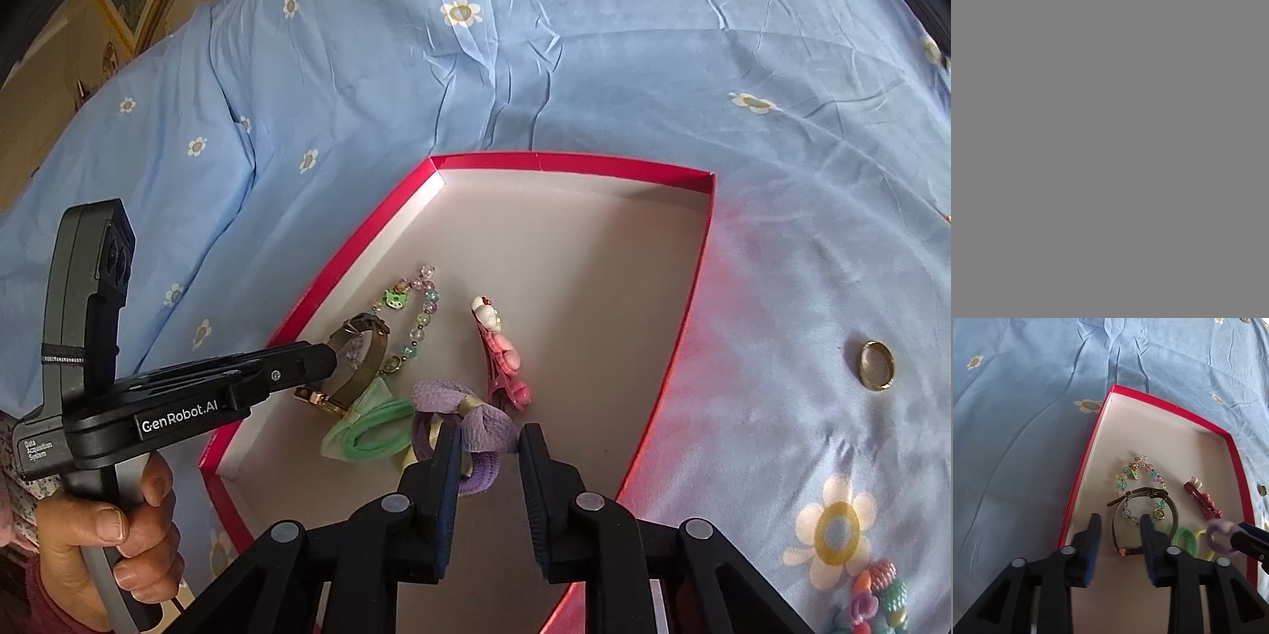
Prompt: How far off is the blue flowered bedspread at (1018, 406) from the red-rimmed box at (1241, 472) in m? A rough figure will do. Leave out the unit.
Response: 0.33

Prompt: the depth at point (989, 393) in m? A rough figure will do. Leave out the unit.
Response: 0.20

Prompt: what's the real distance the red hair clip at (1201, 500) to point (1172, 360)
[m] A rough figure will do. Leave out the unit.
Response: 0.34

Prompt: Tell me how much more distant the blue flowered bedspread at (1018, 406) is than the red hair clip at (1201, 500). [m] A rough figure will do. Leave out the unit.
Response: 0.03

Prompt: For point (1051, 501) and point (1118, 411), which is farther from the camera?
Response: point (1118, 411)

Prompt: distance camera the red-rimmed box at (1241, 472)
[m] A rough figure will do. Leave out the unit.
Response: 0.19

